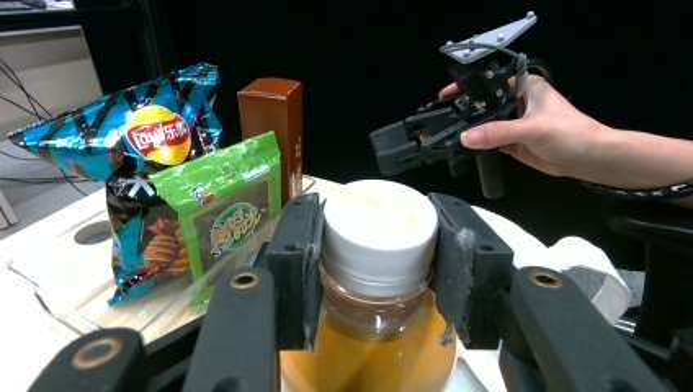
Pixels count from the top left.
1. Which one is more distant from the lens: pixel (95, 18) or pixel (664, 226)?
Pixel (95, 18).
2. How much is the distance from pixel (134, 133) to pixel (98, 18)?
~107.0cm.
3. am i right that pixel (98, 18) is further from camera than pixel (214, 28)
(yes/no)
No.
